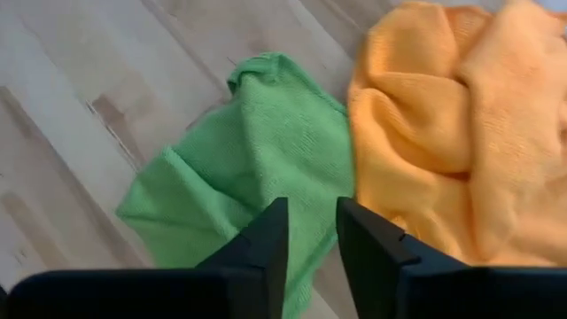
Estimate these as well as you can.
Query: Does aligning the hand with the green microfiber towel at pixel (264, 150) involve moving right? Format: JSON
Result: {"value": false}
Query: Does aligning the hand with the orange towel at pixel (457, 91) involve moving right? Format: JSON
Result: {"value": true}
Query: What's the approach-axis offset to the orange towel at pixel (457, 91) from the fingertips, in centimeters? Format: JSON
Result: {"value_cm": 8.1}
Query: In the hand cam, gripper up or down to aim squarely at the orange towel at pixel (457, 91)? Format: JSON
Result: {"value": "up"}
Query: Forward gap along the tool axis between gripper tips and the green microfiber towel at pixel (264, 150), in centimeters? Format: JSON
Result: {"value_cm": 6.2}
